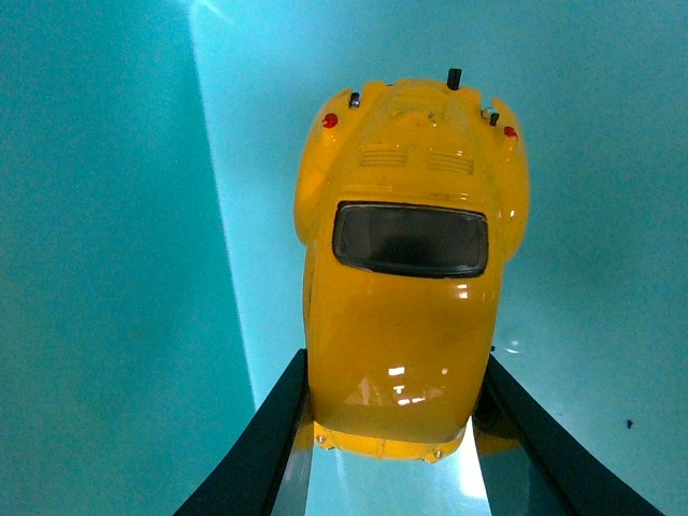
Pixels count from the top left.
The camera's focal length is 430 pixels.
As the crow flies, the surface at (679,397) to the surface at (214,185) is 18.4 cm.
With the surface at (424,369) set to zero depth, the surface at (627,355) sits at 6.9 cm.
The surface at (679,397) lies at roughly 14.3 cm from the camera.
The surface at (625,63) sits 13.8 cm from the camera.
For the surface at (214,185) versus the surface at (601,80), closer to the camera is the surface at (601,80).
The surface at (574,393) is at a depth of 15.3 cm.
The 3D distance between the surface at (627,355) and the surface at (424,369) comes to 10.9 cm.
